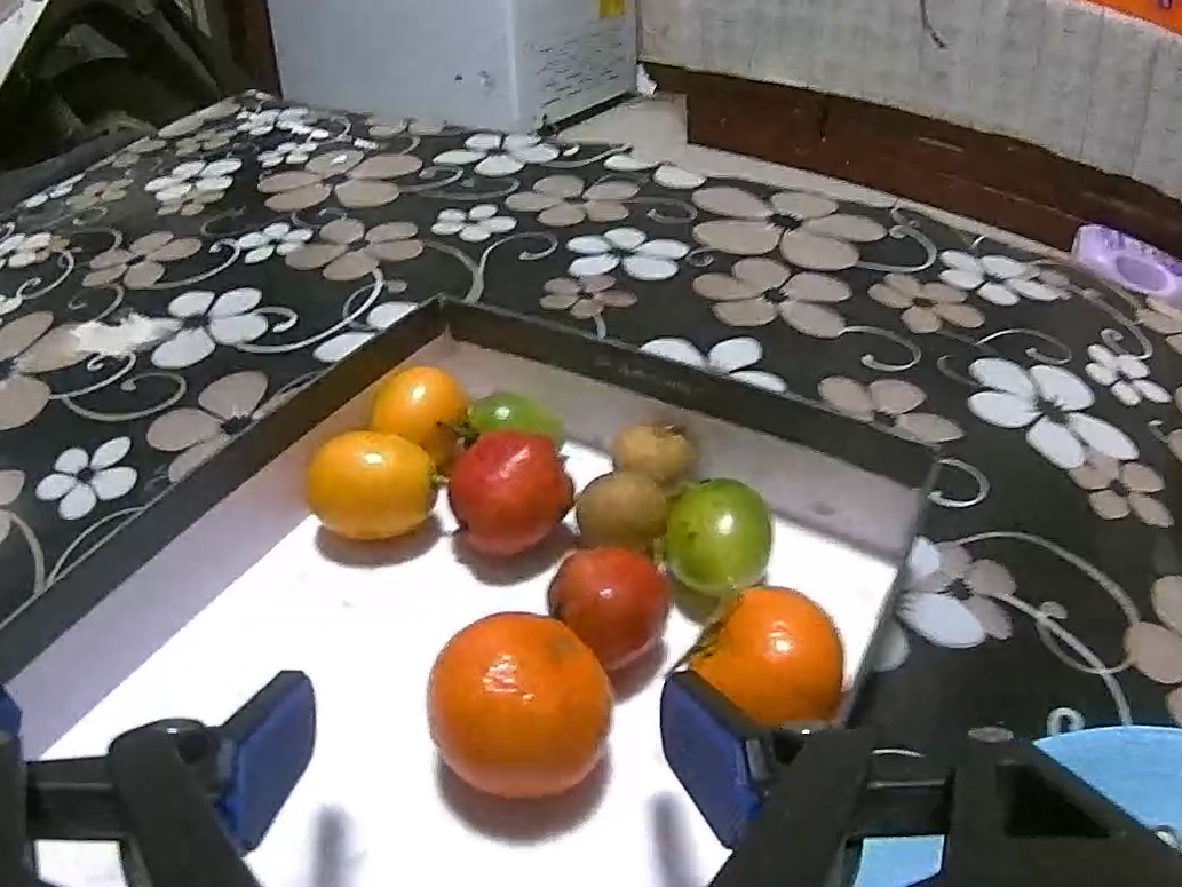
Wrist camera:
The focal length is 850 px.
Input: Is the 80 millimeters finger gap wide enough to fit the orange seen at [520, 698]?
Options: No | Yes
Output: Yes
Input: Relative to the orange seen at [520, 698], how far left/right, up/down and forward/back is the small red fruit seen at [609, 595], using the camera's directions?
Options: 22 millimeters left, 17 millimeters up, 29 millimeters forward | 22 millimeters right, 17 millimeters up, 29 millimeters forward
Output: 22 millimeters right, 17 millimeters up, 29 millimeters forward
